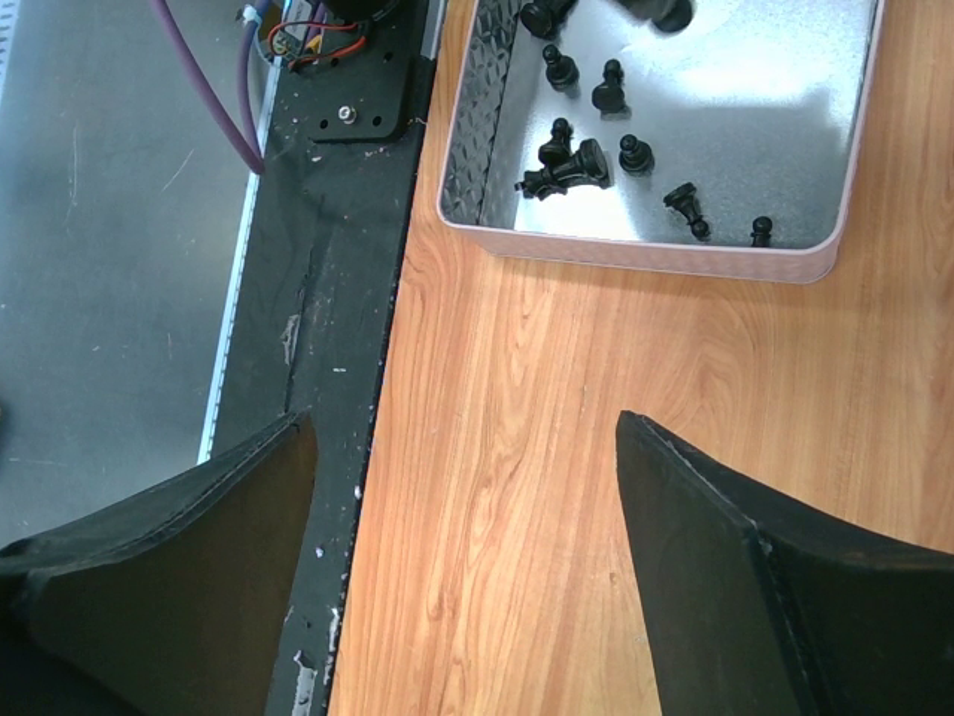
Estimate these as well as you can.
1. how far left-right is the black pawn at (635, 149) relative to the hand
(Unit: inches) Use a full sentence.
For the fingers to line up with the black pawn at (635, 149), the hand should shift 3.3 in right.
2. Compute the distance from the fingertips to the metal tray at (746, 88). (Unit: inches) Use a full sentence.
The metal tray at (746, 88) lies roughly 9.5 in from the fingertips.
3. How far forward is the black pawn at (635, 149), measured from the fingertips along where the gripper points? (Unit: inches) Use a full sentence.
In the pointing direction, the distance still to close between the jaws and the black pawn at (635, 149) is 7.0 in.
